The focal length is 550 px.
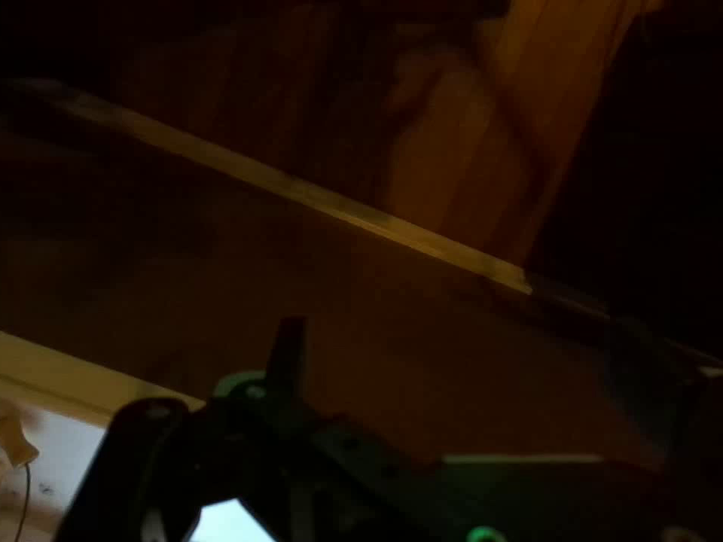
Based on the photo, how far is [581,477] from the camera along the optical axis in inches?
3.78

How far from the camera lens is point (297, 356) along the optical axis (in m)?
0.14

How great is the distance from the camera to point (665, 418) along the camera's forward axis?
0.430 ft

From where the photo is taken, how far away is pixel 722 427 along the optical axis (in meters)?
0.10

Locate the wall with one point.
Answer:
(412,354)

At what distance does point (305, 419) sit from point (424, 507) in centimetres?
3.6

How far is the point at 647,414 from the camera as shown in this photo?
139mm

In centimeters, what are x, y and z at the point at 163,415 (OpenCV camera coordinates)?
(-3.8, 2.8, 10.7)

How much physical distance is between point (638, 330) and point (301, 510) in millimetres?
98

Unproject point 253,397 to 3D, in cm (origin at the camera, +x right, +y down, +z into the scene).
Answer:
(-2.2, 2.6, 11.4)

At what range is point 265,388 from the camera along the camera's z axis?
119 millimetres

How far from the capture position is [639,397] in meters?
0.14

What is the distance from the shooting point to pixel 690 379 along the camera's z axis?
127 mm

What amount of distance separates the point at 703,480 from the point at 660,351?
0.193ft

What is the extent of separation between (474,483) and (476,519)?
0.81 inches
